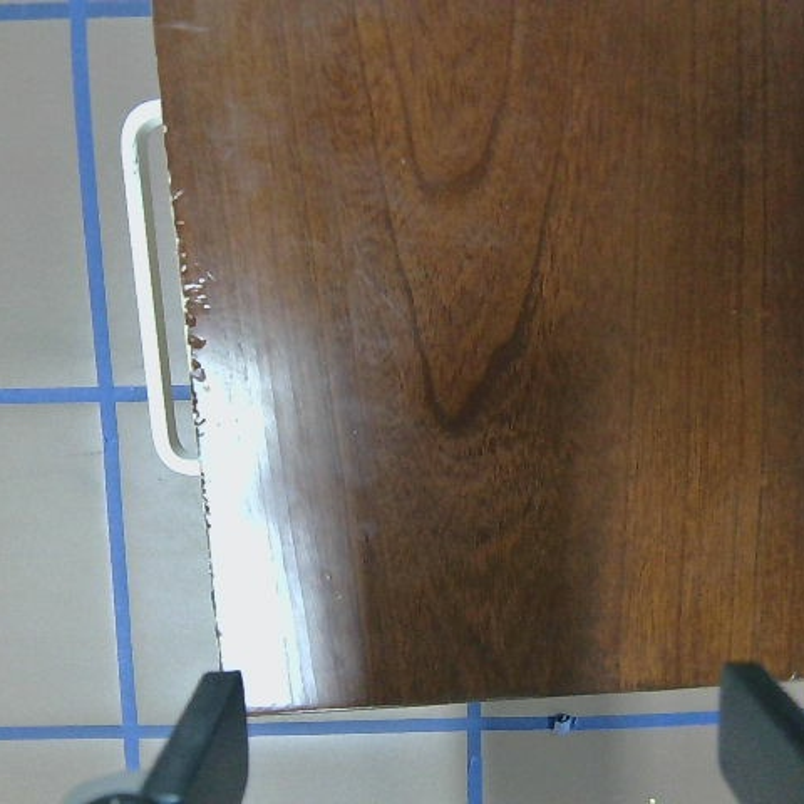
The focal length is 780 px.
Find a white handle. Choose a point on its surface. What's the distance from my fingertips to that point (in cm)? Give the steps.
Where the fingertips would meet: at (476, 683), depth ≈ 16.0 cm
White handle: at (146, 118), depth ≈ 33.7 cm
Ahead = object depth − fingertip depth = 33.7 − 16.0 = 17.7 cm
Right of the fingertips ≈ -13.0 cm
Down from the fingertips ≈ -18.2 cm
Total distance = √(ahead² + right² + down²) = √(17.7² + (-13.0)² + (-18.2)²) = 28.5 cm
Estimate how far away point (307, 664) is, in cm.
31.6
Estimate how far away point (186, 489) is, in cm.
52.1
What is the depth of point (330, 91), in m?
0.286
